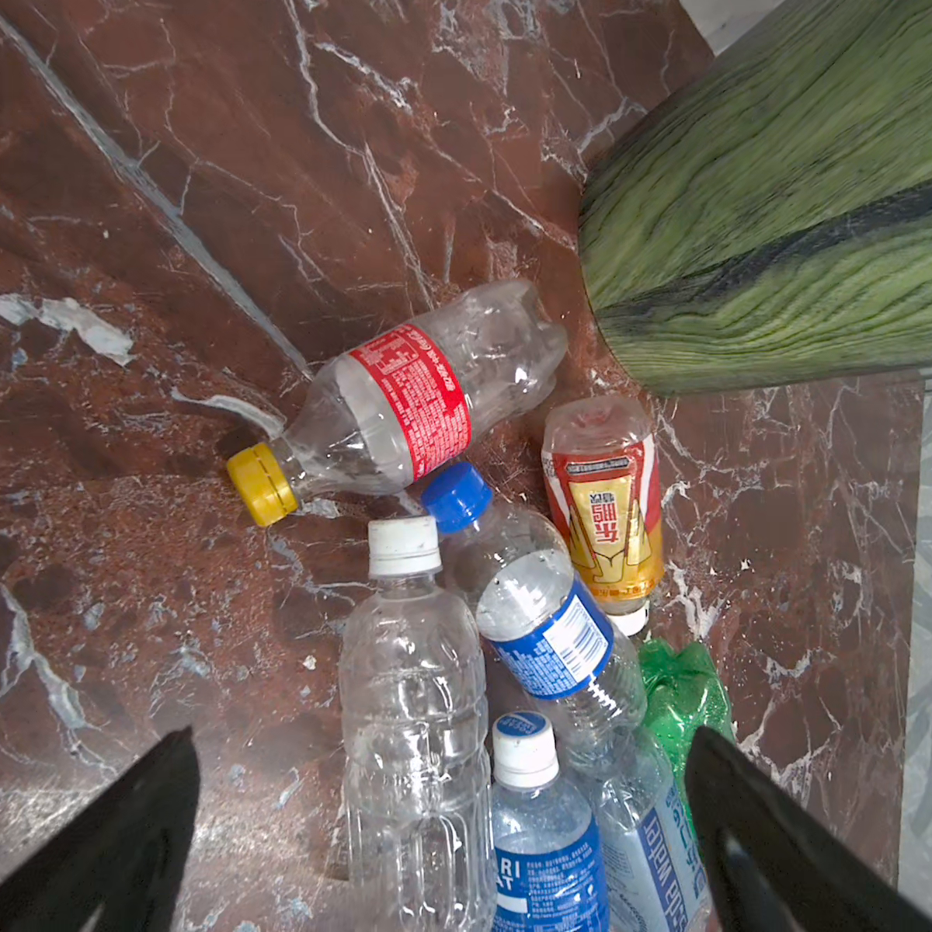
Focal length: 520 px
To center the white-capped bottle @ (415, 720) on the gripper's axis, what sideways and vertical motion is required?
left 0.8 cm / down 8.4 cm
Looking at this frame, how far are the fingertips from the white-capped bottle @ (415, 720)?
approx. 11.4 cm
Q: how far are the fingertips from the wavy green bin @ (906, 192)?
approx. 27.7 cm
